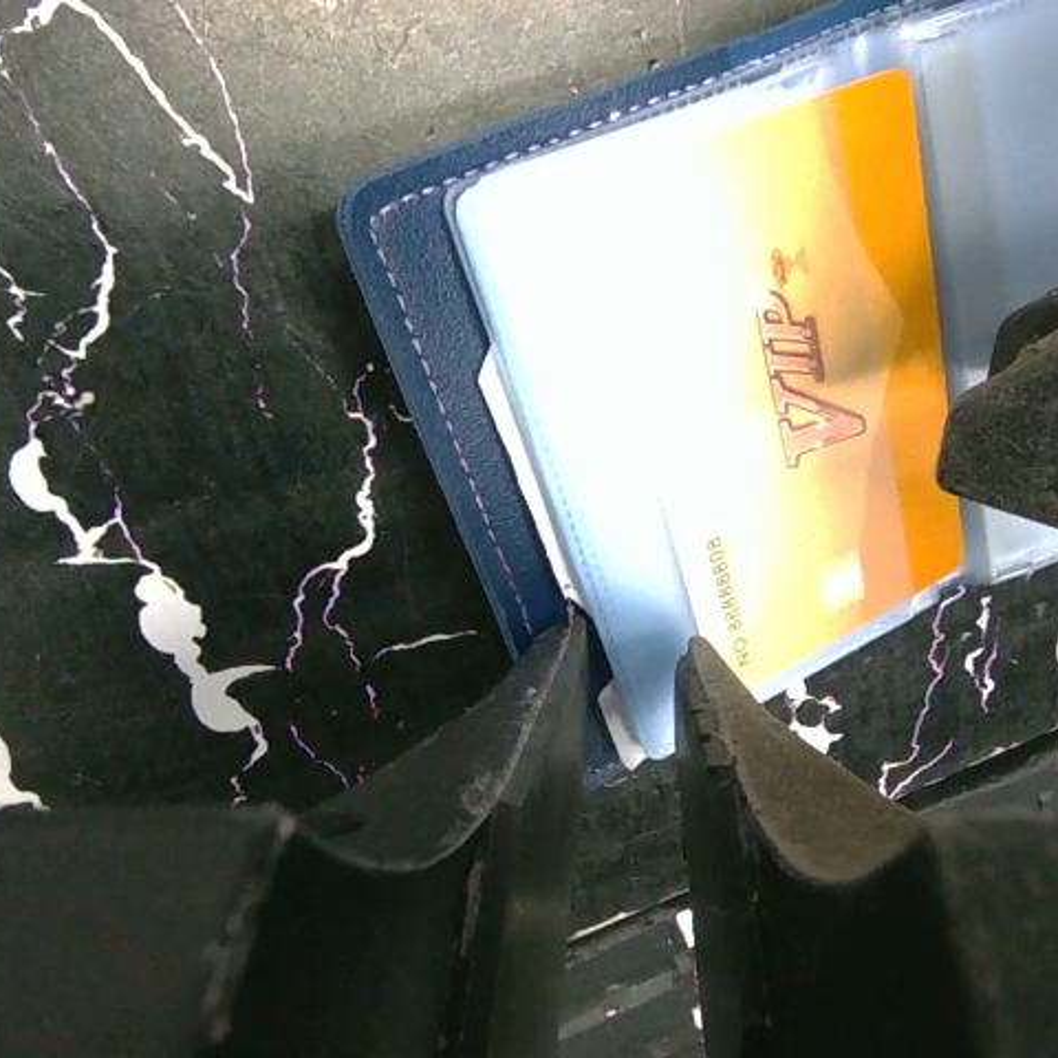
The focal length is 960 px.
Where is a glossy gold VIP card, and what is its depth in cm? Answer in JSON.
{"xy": [816, 523], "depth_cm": 15.6}
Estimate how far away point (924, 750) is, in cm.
20.1
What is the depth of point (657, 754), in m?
0.166
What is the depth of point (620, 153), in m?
0.128
